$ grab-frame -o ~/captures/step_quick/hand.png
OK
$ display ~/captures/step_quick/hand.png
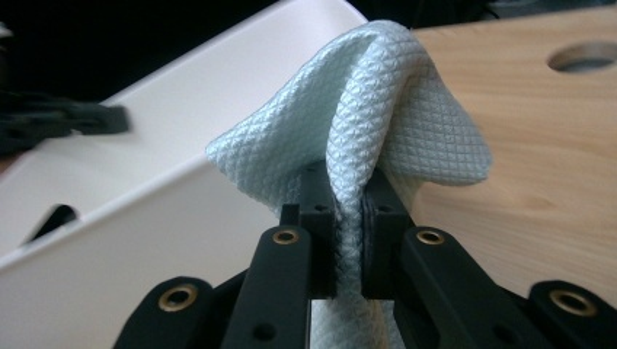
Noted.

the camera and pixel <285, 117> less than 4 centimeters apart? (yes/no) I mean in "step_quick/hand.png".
no
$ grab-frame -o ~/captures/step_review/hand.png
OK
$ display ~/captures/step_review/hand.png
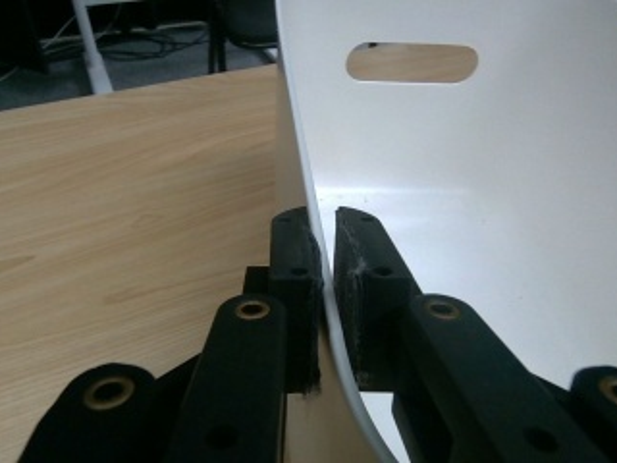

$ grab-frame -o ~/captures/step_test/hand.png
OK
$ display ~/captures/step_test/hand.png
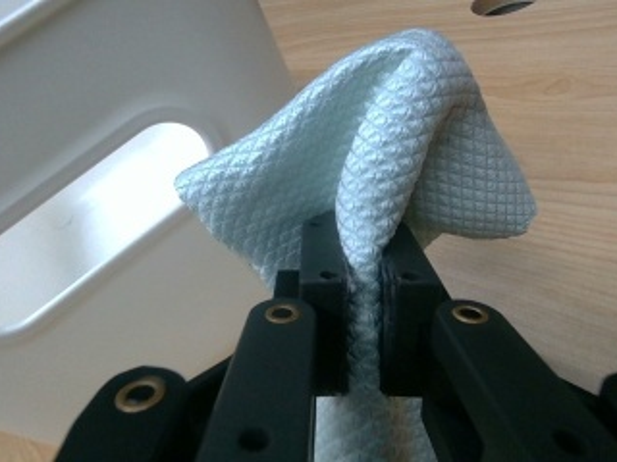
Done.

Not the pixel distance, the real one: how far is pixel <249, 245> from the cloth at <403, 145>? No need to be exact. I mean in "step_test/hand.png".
Approximately 4 centimeters.
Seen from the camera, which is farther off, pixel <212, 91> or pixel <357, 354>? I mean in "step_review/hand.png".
The farther one is pixel <212, 91>.
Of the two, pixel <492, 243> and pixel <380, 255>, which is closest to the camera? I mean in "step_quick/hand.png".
Looks like pixel <380, 255>.
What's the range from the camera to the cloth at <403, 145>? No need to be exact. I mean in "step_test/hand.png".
Close to 9 centimeters.
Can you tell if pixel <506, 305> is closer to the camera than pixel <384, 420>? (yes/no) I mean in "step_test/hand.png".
no
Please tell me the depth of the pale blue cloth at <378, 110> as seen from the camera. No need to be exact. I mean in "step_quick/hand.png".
Roughly 8 centimeters.
